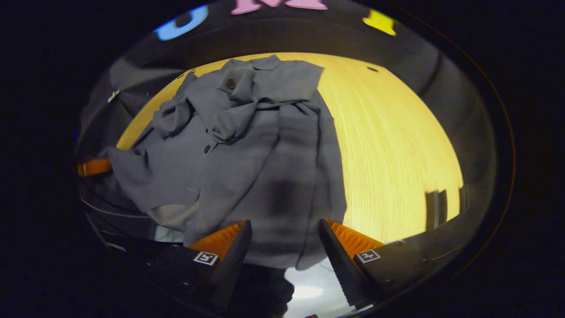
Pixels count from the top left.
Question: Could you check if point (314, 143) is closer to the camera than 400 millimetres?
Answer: yes

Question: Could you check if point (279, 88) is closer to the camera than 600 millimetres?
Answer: yes

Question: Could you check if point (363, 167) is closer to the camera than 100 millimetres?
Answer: no

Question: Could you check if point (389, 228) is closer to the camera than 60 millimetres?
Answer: no

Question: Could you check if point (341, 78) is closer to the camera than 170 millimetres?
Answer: no

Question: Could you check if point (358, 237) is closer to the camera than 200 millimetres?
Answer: yes

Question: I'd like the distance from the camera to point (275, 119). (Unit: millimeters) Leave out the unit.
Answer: 206

